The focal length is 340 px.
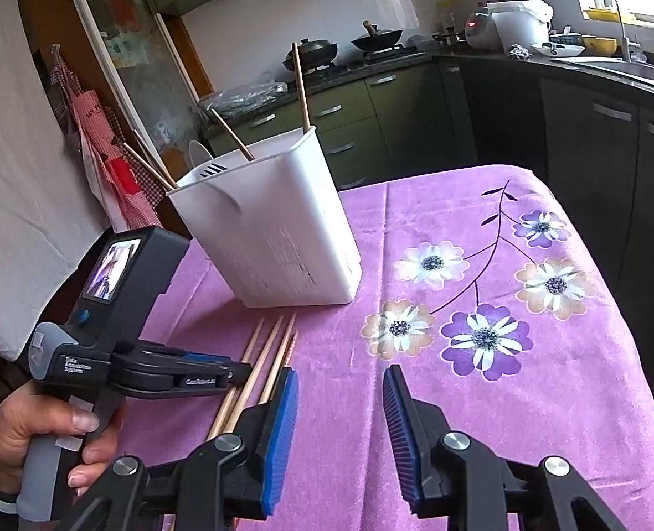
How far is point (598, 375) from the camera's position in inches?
6.69

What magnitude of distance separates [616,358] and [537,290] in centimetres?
9.3

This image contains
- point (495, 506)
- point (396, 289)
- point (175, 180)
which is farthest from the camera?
point (175, 180)

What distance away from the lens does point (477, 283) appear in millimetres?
282

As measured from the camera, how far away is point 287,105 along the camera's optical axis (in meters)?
1.619

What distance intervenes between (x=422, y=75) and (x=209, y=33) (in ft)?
4.527

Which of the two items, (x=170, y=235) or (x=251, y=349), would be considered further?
(x=251, y=349)

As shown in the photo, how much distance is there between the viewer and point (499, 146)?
1242 millimetres

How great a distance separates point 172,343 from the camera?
14.78 inches

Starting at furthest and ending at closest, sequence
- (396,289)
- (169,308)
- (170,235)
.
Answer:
(169,308) > (396,289) > (170,235)

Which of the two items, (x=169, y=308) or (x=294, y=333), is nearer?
(x=294, y=333)

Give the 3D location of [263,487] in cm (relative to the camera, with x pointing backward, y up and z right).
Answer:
(-6.6, -5.1, -1.5)

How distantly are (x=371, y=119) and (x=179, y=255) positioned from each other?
1.692 metres

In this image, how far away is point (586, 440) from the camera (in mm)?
142

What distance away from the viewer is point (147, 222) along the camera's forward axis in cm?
121.4

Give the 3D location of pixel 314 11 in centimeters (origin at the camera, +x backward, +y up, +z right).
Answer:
(-173.1, 162.6, -8.9)

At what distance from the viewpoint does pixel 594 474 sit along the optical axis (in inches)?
4.86

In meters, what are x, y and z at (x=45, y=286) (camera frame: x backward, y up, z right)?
(-0.823, -0.042, -0.913)

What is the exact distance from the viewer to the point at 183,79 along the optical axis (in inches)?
63.73

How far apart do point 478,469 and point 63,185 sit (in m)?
1.465

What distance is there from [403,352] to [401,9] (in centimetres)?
233.8

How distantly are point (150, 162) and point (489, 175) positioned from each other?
1.186m

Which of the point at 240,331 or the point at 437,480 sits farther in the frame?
the point at 240,331
